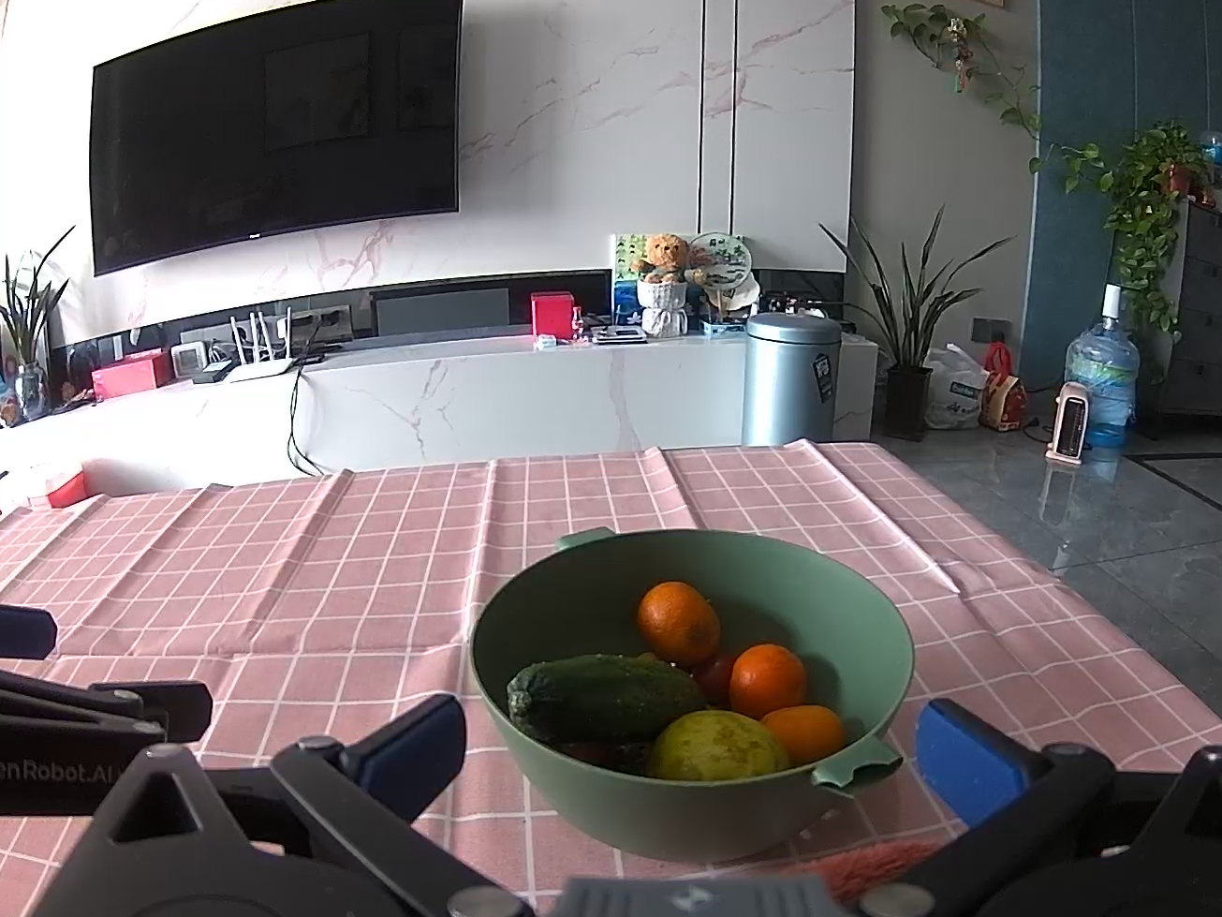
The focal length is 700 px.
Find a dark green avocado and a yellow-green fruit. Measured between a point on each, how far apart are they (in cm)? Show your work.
Dark green avocado: at (602, 697), depth ≈ 25.2 cm
Yellow-green fruit: at (716, 746), depth ≈ 26.4 cm
Difference in the image plane ≈ 4.8 cm
Depth difference = 26.4 - 25.2 = 1.2 cm
Straight-line distance = sqrt(difference in the image plane^2 + depth difference^2) = sqrt(4.8^2 + 1.2^2) = 4.9 cm
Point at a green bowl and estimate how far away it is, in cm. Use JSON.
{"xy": [705, 805], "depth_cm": 22.9}
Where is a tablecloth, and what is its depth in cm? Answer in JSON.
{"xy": [284, 580], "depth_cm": 48.6}
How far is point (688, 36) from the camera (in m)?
1.689
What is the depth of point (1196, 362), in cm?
224.2
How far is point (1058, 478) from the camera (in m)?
1.911
